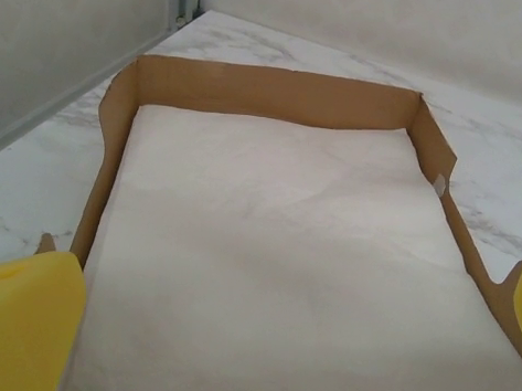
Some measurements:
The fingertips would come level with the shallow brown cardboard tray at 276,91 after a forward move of 21.0 cm.
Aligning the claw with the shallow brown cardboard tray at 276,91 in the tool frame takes 1.9 cm left and 4.3 cm down.
